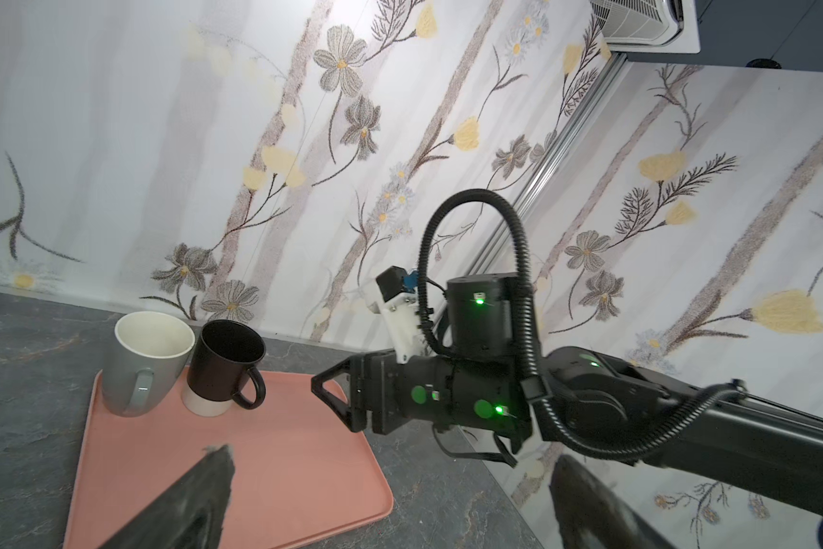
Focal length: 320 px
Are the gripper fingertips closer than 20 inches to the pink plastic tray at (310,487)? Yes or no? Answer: Yes.
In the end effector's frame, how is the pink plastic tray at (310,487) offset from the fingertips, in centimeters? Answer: Left: 10.8 centimeters / down: 35.2 centimeters / forward: 22.1 centimeters.
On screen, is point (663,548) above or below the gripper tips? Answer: Below.
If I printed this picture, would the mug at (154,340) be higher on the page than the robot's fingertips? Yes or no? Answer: Yes.
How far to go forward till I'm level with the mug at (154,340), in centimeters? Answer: 27.9 centimeters.
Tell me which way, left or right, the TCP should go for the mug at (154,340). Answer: Left.
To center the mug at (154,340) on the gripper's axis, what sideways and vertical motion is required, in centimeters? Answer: Left: 29.9 centimeters / down: 15.7 centimeters.
